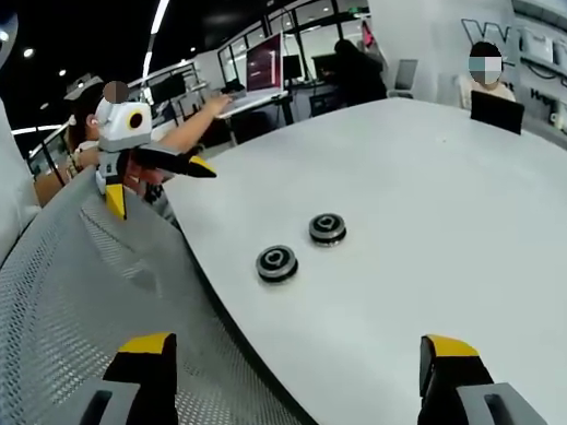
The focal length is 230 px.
- At what distance from the camera does the spot at (122, 190) appear?
Options: 0.05 m | 0.22 m | 0.11 m | 0.45 m
- 0.22 m
- What's the distance to the spot at (405, 355) from the camera position?
Options: 0.14 m | 0.08 m
- 0.14 m
- From the camera's point of view, which is nearer: the spot at (330, 314) or the spot at (305, 132)?
Options: the spot at (305, 132) | the spot at (330, 314)
- the spot at (330, 314)
- the depth at the spot at (227, 73)?
Options: 4.90 m | 0.47 m | 1.03 m | 2.24 m
- 4.90 m
- what is the distance from camera to the spot at (468, 146) minus the distance to the spot at (223, 307)
Options: 0.17 m | 0.29 m | 0.49 m | 0.10 m
- 0.17 m
- If I drew a straight line from the spot at (227, 73) to the spot at (305, 132), how long would it be?
Options: 5.53 m | 9.10 m
- 5.53 m
